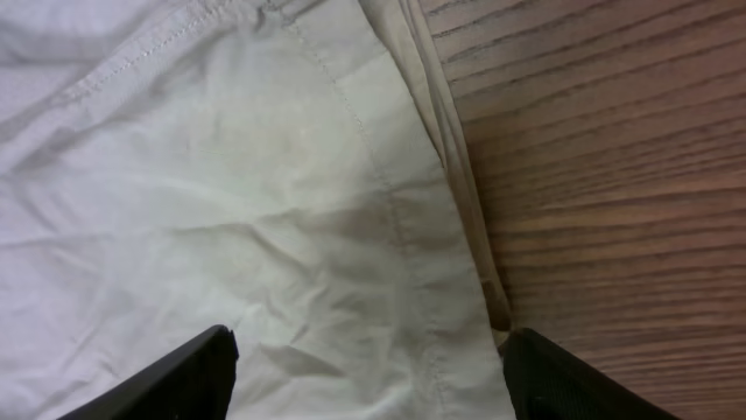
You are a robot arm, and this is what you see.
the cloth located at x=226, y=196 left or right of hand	left
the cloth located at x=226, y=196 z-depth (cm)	20.6
